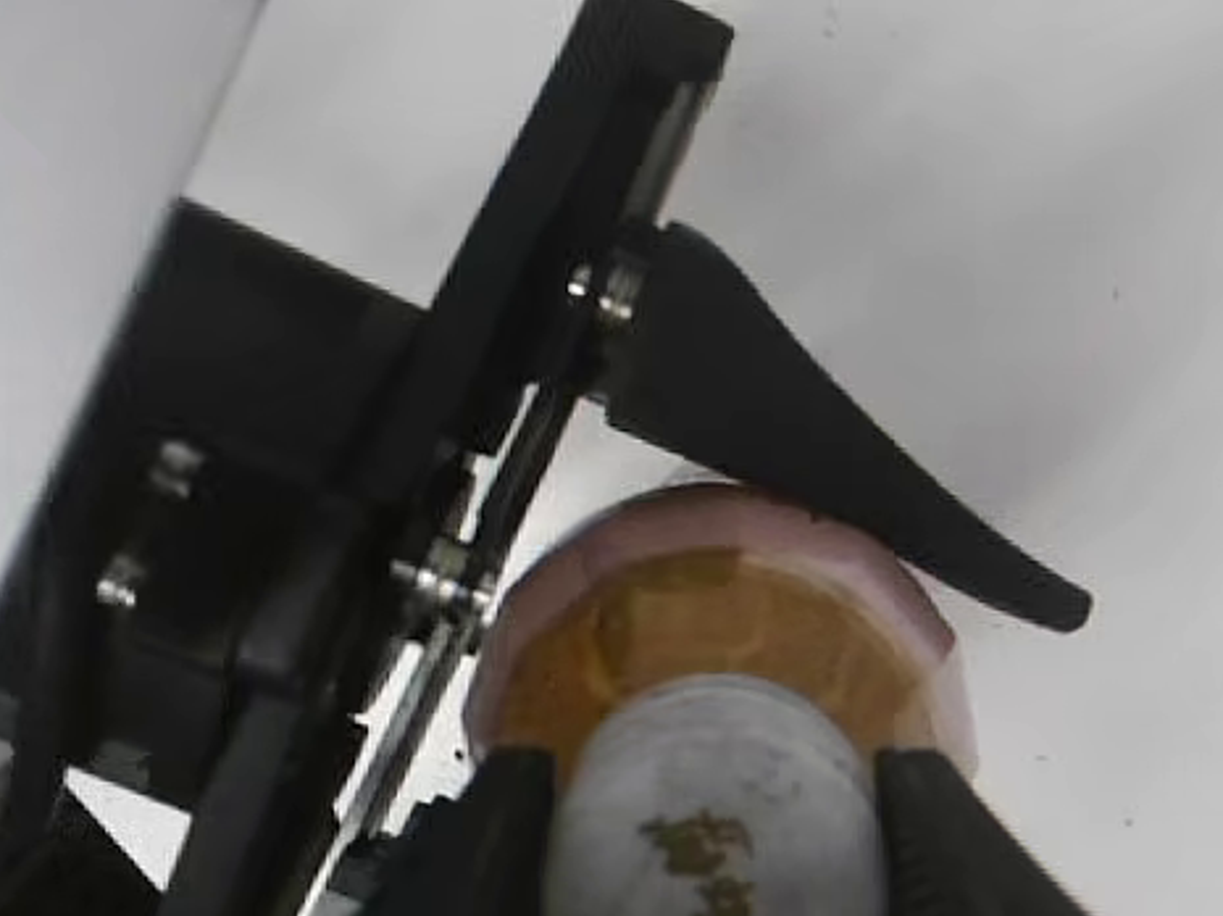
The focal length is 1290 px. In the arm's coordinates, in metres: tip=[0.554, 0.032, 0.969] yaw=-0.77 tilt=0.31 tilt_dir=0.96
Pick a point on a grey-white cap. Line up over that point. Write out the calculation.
Grey-white cap: pixel (719, 906)
Going straight down, the gripper lands at: (720, 851)
Offset right in the picture ≈ 0.001 m
Offset up in the picture ≈ 0.004 m
Picture right, in the arm's axes = (cos(yaw), sin(yaw)) = (cos(-0.77), sin(-0.77)) = (0.718, -0.696)
Picture up, in the arm's axes = (-sin(yaw), cos(yaw)) = (0.696, 0.718)
Move = offset right × picture right + offset up × picture up = 0.001 × (0.718, -0.696) + 0.004 × (0.696, 0.718) = (0.004, 0.002) m
Goal = tip + move = (0.554, 0.032) + (0.004, 0.002) = (0.558, 0.034) m
Length of the move = √(0.004² + 0.002²) = 0.004 m
Lined up before moving (within 0.02 m)? 0.004 < 0.02, so yes
